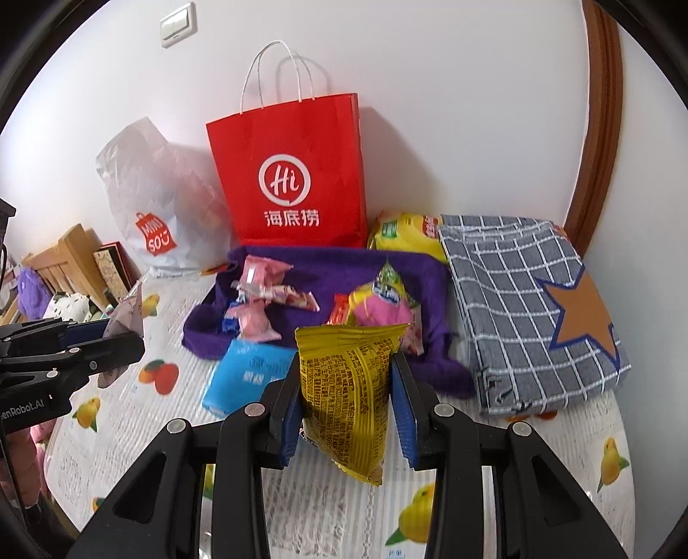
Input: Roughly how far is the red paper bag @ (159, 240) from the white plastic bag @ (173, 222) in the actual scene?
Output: The distance is about 6.9 centimetres.
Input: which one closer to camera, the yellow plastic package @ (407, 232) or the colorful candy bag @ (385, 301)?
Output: The colorful candy bag, by the look of it.
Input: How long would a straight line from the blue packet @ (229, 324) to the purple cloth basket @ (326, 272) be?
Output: 17.3 centimetres
